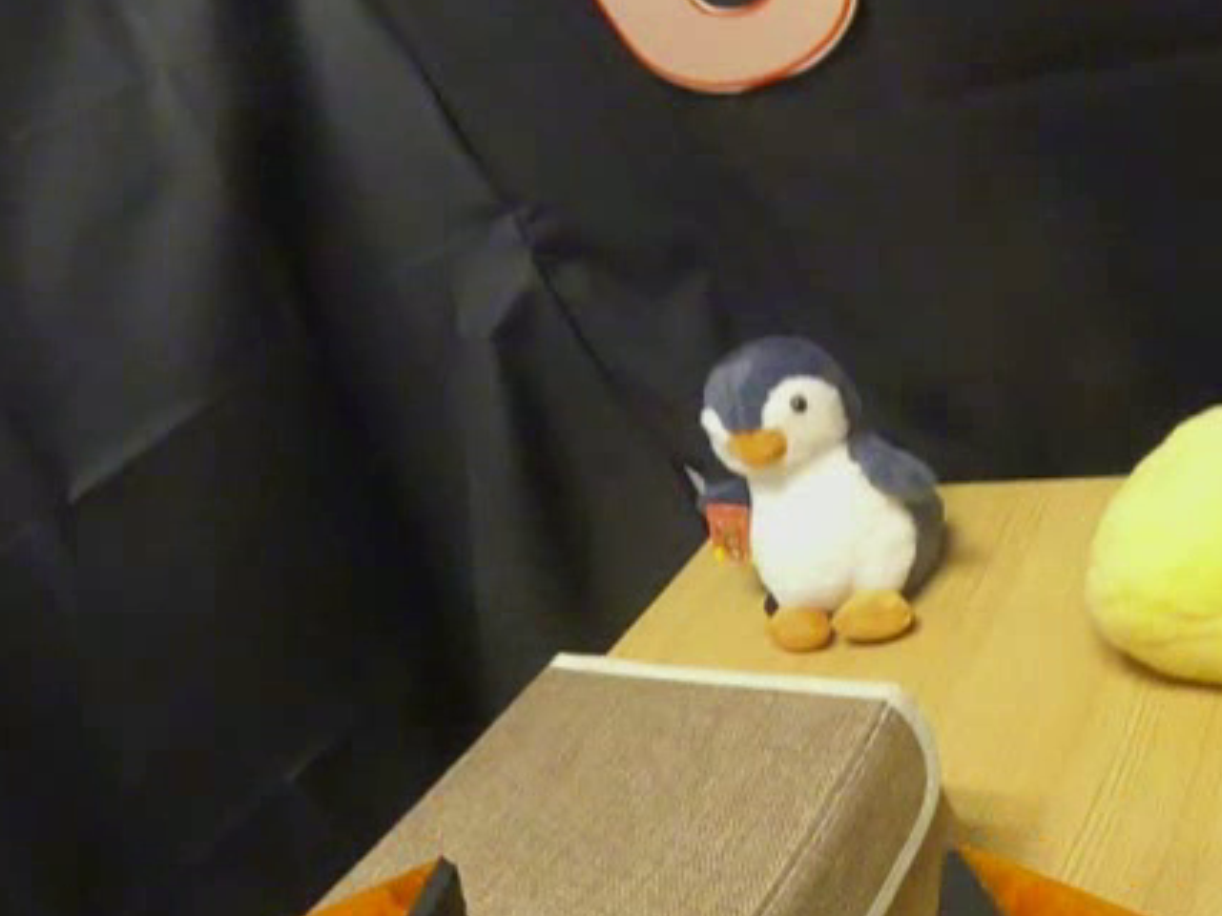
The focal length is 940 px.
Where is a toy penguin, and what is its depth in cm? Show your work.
Position in the image: (845, 490)
Opposite edges: (749, 514), (917, 458)
Size in the image = √((917 - 749)² + (514 - 458)²) = 177 px
True size ≈ 12.0 cm
Distance = focal length · true size / size in the image = 940 · 12.0 / 177 = 63.7 cm
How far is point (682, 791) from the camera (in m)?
0.316
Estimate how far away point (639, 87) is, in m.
0.833
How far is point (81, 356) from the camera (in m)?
0.789
